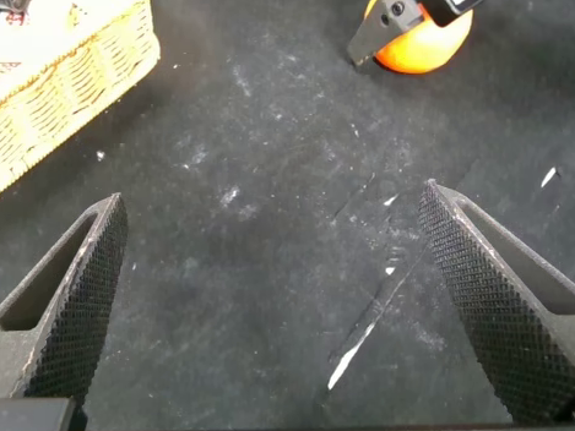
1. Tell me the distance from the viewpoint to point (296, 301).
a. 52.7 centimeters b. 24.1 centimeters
b. 24.1 centimeters
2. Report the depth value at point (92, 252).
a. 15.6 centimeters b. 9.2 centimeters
b. 9.2 centimeters
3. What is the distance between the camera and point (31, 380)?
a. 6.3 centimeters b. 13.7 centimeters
a. 6.3 centimeters
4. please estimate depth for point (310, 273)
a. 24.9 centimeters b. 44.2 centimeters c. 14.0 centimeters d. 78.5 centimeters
a. 24.9 centimeters
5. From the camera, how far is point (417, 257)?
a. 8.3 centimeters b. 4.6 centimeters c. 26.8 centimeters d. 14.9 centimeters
c. 26.8 centimeters
